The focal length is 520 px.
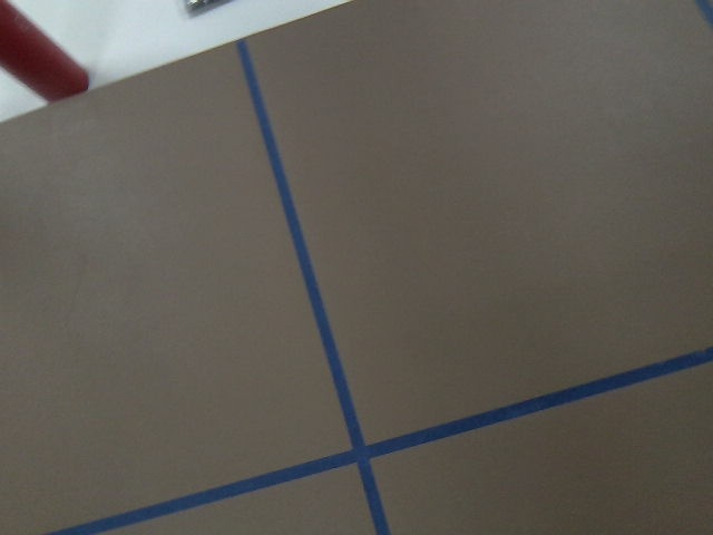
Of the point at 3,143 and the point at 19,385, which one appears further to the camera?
the point at 3,143

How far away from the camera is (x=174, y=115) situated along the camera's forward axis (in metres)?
0.490

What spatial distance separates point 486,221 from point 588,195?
3.34 inches

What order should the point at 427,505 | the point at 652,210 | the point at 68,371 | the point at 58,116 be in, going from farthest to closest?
the point at 58,116, the point at 68,371, the point at 652,210, the point at 427,505

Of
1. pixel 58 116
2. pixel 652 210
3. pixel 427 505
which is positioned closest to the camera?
pixel 427 505

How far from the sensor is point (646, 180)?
0.419 m

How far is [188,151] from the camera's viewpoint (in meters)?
0.479

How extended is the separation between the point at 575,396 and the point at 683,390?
0.077m

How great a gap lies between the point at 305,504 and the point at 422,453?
0.098 m

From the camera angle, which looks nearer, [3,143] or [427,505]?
[427,505]

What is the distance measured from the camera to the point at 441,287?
0.421m

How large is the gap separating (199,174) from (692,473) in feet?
1.504

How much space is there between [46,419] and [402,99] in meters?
0.415

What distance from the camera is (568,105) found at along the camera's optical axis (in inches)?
17.44

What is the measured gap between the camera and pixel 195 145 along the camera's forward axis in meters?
0.480

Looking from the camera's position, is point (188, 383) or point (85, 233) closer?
point (188, 383)

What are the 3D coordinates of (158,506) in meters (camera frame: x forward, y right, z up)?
(0.410, -0.157, -0.187)

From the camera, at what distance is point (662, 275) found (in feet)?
1.314

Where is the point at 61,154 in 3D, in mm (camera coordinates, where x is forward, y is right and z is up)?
(496, -283, 112)

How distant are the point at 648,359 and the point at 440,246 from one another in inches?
6.99

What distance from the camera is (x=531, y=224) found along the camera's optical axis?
42.3 cm

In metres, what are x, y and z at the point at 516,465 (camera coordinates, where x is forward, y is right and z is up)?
(0.384, 0.118, -0.144)

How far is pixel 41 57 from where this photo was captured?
0.554 metres
